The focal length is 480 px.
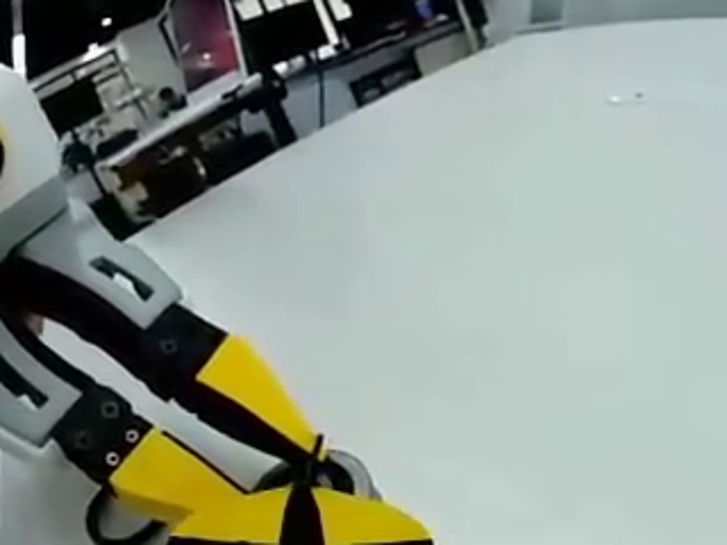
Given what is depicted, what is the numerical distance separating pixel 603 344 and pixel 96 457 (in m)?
0.177

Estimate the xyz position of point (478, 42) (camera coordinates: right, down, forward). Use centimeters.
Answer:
(61.2, -115.1, 219.4)

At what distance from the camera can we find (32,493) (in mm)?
188

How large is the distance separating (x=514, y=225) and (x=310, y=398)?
15.3cm

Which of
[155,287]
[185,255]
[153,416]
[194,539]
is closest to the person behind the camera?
[194,539]

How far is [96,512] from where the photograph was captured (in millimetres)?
168

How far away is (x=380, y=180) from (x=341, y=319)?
0.200m

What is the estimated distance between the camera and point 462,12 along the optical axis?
84.61 inches

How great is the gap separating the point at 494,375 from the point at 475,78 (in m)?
0.630

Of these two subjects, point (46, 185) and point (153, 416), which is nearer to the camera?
point (46, 185)

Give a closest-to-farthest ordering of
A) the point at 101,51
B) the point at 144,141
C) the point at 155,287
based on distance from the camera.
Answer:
the point at 155,287, the point at 144,141, the point at 101,51

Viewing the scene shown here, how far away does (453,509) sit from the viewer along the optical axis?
13.5 cm

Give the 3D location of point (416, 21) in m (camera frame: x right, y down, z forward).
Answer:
(0.307, -1.282, 2.231)

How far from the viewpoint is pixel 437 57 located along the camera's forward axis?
216.0cm

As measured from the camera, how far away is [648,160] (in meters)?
0.281

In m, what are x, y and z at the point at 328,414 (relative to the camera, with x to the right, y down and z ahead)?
(-0.013, 0.058, 0.191)

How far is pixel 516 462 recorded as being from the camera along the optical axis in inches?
5.60

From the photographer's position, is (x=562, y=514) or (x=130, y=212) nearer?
(x=562, y=514)

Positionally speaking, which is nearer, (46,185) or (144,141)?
(46,185)

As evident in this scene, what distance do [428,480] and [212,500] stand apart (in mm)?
70

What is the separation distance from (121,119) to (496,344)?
4.302 metres

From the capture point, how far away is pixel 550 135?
1.238ft

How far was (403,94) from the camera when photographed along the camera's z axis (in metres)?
0.770
